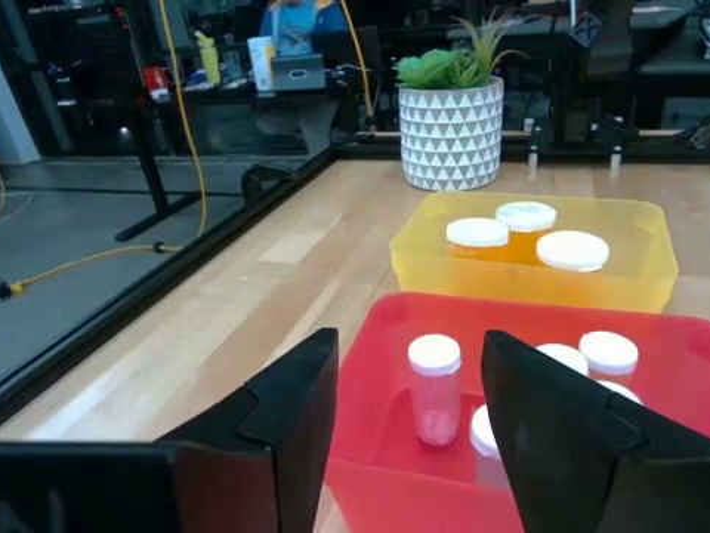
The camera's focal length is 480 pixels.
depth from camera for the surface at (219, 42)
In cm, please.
241.4
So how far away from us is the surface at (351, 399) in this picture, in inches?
9.8
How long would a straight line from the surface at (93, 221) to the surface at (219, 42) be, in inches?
54.1
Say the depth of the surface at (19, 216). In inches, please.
126.1
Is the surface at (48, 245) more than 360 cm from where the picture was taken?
no
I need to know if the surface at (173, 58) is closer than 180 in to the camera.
yes
